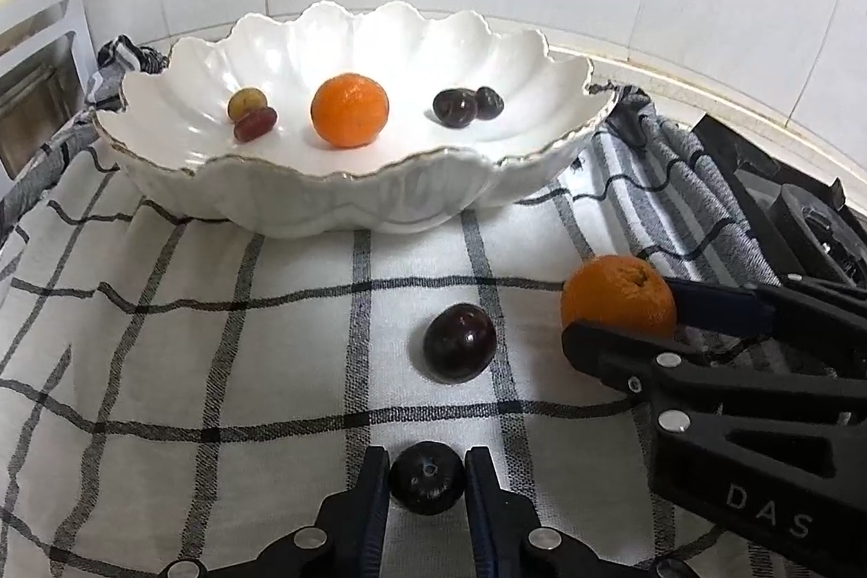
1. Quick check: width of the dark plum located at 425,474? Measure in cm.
2.2 cm.
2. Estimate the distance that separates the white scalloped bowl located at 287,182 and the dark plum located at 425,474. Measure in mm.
96 mm.
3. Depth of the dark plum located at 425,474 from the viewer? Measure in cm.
11.5 cm.
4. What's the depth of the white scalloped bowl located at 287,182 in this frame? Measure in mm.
118 mm.
